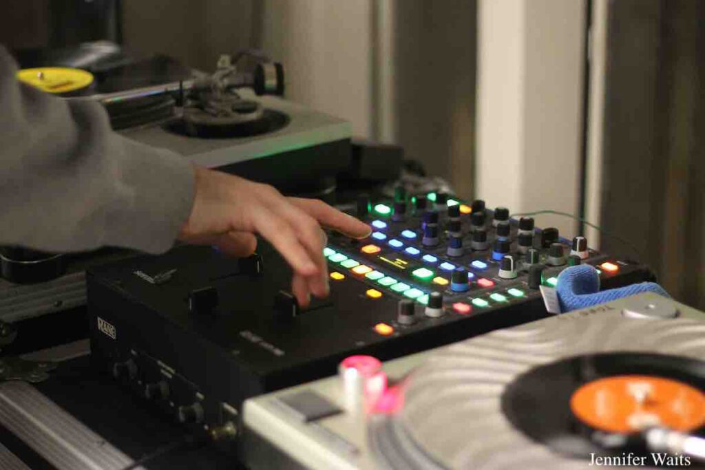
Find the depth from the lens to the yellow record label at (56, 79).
About 223 cm.

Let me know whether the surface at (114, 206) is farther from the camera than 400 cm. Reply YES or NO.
NO.

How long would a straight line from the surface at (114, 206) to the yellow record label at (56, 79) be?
About 61 cm.

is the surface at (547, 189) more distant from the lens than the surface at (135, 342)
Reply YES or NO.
YES.

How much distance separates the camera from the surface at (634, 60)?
About 238 cm.

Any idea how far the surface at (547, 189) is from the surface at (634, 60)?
About 23 cm.

